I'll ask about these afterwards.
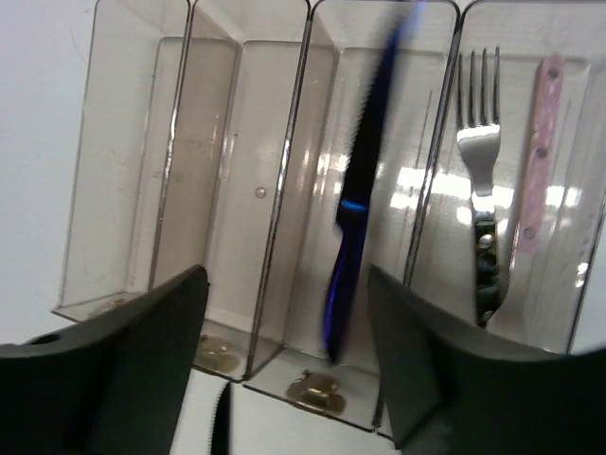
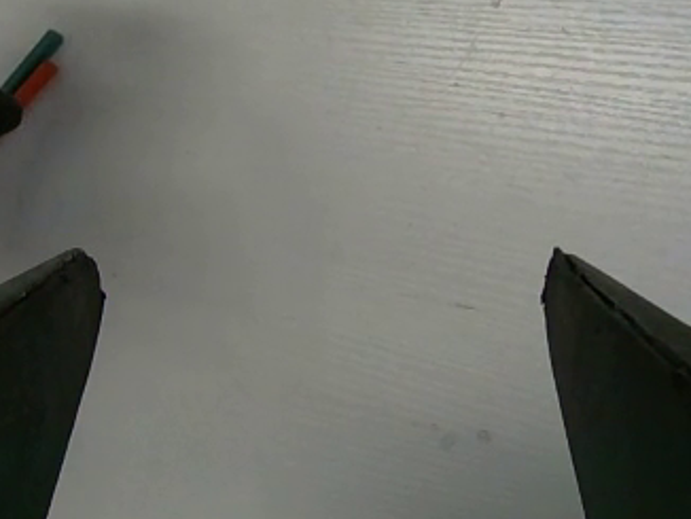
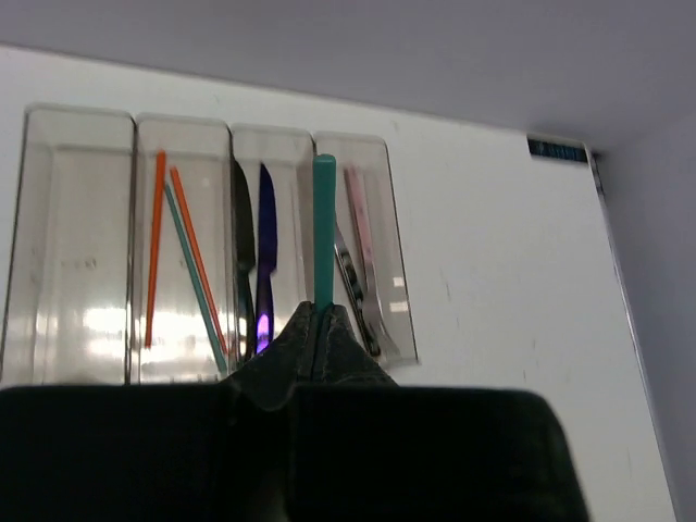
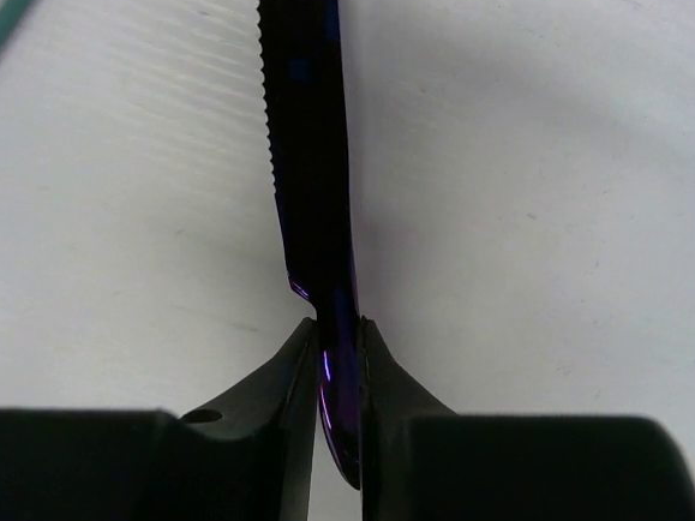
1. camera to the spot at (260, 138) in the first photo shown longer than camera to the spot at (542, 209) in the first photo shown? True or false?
True.
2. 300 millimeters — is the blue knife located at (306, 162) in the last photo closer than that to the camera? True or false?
True.
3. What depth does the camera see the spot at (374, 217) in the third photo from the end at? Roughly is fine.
I'd say 360 millimeters.
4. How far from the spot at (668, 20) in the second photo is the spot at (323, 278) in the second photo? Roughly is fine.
It's about 179 millimeters.
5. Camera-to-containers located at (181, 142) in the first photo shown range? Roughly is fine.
I'd estimate 242 millimeters.
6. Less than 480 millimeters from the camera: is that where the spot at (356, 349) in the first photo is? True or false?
True.
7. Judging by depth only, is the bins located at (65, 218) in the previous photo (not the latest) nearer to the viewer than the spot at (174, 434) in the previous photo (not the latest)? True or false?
False.
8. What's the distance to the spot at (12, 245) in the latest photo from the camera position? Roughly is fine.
About 155 millimeters.
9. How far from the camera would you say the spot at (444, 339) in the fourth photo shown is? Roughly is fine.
Maybe 166 millimeters.
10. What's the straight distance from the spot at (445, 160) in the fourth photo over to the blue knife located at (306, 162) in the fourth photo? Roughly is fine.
~39 millimeters
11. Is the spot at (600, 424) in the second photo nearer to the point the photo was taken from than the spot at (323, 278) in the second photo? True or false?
True.
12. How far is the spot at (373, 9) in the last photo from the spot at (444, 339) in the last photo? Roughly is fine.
That's roughly 106 millimeters.
